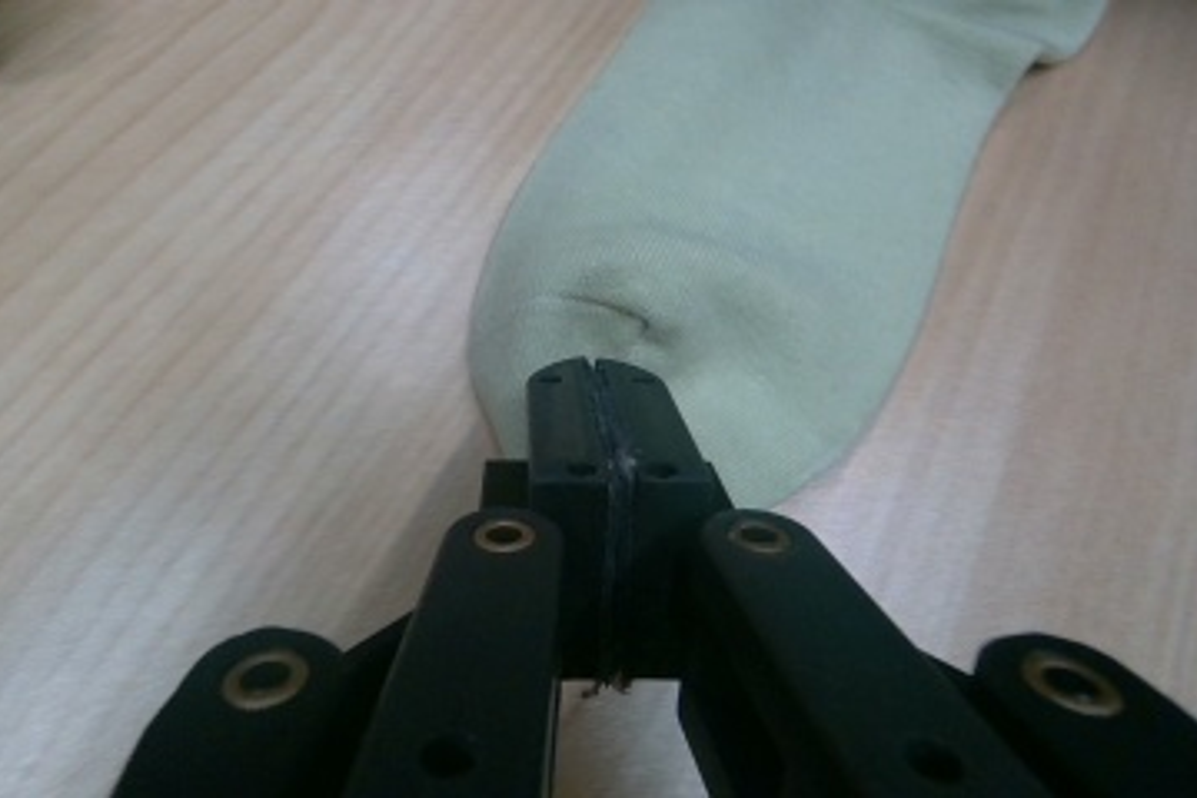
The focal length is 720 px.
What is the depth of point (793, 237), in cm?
13.1
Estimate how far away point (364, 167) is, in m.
0.134
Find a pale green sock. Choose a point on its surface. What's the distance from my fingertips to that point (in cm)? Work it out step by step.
Where the fingertips would meet: at (587, 440), depth ≈ 11.2 cm
Pale green sock: at (716, 254), depth ≈ 11.1 cm
Ahead = object depth − fingertip depth = 11.1 − 11.2 = -0.1 cm
Right of the fingertips ≈ 2.0 cm
Down from the fingertips ≈ -2.9 cm
Total distance = √(ahead² + right² + down²) = √((-0.1)² + 2.0² + (-2.9)²) = 3.5 cm
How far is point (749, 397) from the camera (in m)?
0.103
